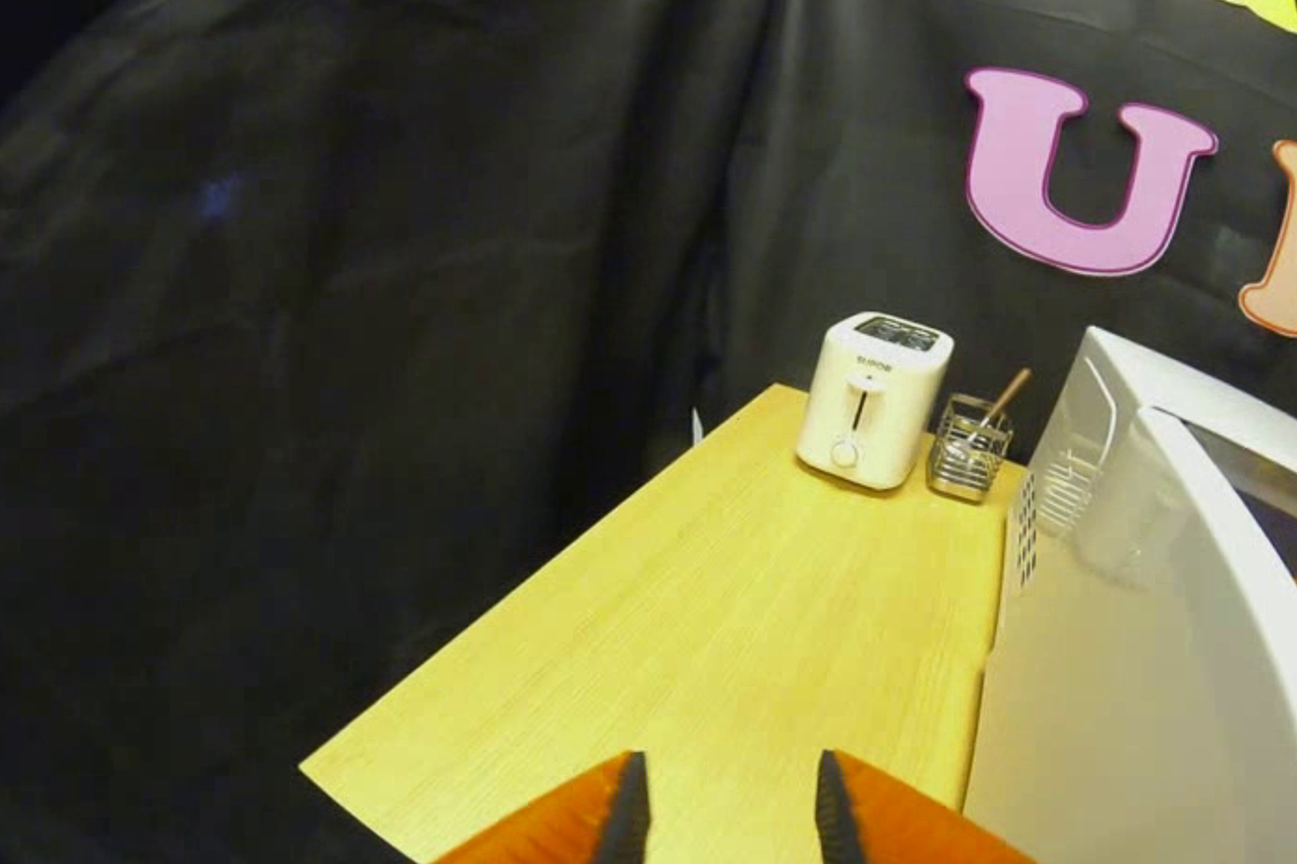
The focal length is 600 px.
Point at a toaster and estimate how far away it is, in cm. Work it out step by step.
Position in the image: (874, 398)
Opposite edges: (813, 381), (929, 417)
Size in pixels = √((929 - 813)² + (417 - 381)²) = 121 px
Real size ≈ 12.4 cm
Depth = focal length × real size / size in pixels = 600 × 12.4 / 121 = 61.5 cm
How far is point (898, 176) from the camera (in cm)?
66.1
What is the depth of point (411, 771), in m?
0.259
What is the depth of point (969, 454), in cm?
62.7
